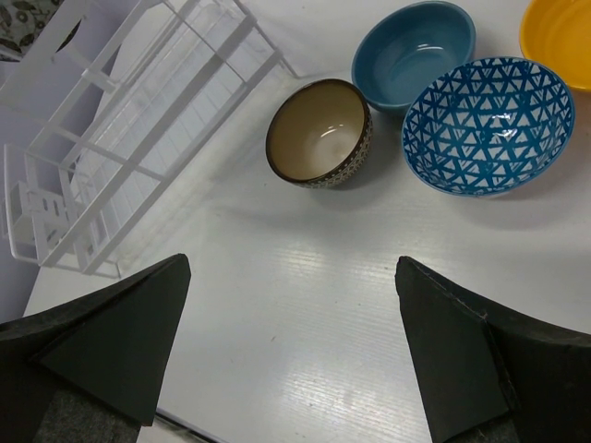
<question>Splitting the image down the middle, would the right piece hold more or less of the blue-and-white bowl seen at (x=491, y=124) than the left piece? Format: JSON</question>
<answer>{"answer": "more"}</answer>
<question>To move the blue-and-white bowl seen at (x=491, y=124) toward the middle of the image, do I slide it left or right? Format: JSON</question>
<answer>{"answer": "left"}</answer>
